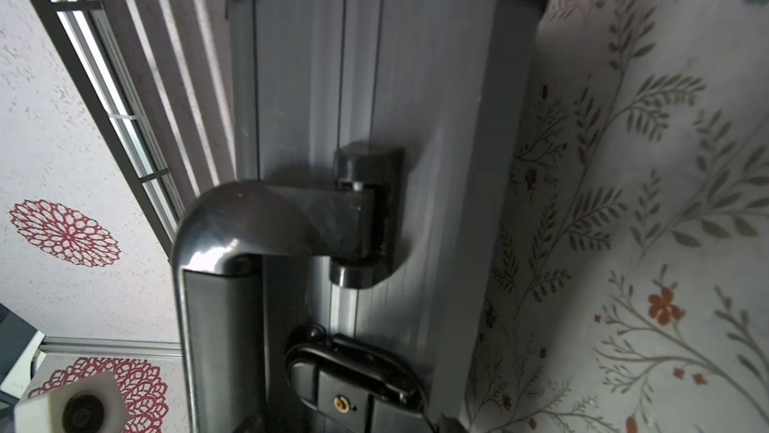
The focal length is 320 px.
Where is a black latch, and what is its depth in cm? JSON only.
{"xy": [354, 381], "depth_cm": 10.5}
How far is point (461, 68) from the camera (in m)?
0.082
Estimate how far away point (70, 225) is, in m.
0.579
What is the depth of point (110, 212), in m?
0.558
